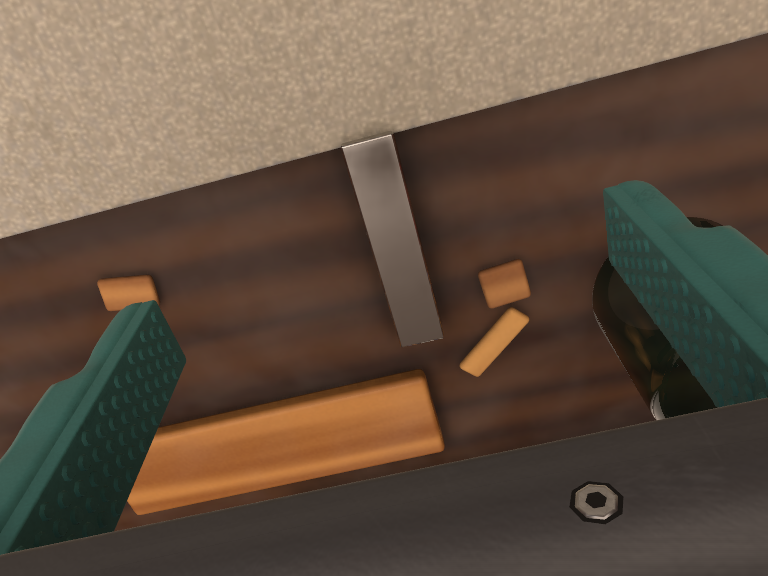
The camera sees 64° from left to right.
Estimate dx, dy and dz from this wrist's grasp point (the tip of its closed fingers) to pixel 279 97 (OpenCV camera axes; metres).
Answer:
(-0.037, -0.066, 0.067)

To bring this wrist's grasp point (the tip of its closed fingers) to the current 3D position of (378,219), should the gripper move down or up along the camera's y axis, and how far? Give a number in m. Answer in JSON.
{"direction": "up", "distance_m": 0.025}

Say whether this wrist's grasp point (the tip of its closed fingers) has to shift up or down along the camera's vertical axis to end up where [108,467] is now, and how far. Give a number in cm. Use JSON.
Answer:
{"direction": "down", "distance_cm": 3.7}

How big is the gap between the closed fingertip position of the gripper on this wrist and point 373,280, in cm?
11.8

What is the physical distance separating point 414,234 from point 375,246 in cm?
1.6

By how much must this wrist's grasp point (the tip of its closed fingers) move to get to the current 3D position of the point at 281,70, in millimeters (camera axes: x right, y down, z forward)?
(-35, -74, 63)

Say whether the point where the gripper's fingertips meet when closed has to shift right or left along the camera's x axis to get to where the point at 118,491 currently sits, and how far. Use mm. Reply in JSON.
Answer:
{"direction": "left", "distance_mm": 51}

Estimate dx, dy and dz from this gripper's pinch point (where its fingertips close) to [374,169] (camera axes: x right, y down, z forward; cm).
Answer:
(-0.3, -4.2, 7.7)

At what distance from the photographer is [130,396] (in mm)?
131

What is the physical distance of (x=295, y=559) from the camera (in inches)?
2.36

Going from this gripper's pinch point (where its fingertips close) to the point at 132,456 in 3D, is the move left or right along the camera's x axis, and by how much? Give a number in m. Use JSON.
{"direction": "left", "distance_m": 0.051}

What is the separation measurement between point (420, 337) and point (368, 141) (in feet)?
0.297

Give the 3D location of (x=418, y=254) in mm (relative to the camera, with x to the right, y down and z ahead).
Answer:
(14, -14, 249)

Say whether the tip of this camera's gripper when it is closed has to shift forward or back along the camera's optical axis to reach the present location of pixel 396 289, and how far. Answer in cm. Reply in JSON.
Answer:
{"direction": "forward", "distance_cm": 10.4}

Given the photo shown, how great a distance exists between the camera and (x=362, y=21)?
20.8 centimetres

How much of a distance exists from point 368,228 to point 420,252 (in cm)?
2.4

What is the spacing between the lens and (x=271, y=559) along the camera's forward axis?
6.1 cm

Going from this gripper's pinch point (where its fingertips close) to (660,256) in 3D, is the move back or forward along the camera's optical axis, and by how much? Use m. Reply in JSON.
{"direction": "back", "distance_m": 0.038}

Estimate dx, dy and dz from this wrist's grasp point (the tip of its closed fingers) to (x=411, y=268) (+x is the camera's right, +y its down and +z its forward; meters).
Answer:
(0.012, -0.006, 0.099)

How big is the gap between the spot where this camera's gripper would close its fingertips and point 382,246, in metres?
0.095
